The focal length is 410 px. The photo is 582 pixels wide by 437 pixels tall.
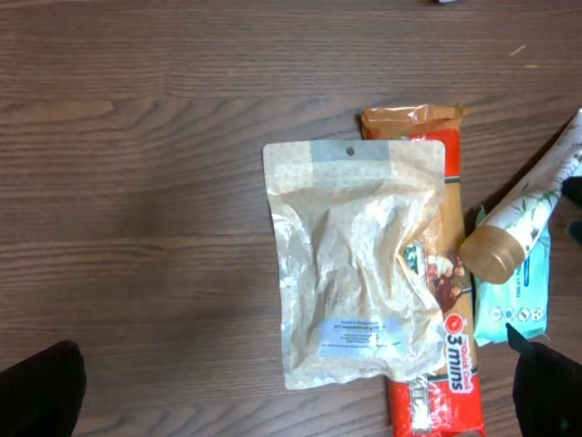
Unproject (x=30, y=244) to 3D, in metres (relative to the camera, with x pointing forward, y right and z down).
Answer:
(0.360, -0.230, 0.023)

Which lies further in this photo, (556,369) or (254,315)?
(254,315)

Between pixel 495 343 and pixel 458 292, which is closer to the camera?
pixel 458 292

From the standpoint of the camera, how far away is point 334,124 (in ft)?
1.272

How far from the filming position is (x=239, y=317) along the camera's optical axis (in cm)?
38.3

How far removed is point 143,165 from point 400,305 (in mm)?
259

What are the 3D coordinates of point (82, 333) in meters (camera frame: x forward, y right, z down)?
(0.368, -0.189, 0.103)

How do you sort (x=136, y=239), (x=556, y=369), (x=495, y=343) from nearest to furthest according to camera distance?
1. (x=556, y=369)
2. (x=136, y=239)
3. (x=495, y=343)

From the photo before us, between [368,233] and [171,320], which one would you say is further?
[171,320]

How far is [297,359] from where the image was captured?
0.385 m

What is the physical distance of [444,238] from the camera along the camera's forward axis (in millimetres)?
364

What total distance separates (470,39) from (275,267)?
295 mm

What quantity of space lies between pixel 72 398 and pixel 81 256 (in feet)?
1.034

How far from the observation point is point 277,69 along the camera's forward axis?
0.380 m

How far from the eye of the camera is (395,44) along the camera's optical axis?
392 millimetres

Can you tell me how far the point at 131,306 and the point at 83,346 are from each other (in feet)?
0.183

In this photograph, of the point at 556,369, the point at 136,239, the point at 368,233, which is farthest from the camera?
the point at 136,239

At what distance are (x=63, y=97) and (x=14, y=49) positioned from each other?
0.186 feet

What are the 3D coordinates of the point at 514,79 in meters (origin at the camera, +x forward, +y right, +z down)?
(0.408, 0.226, -0.140)

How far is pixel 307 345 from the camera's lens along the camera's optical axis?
0.378 metres

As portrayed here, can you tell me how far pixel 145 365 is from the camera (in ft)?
1.229

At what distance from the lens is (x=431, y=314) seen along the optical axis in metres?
0.354

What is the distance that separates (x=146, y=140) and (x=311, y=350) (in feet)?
0.797
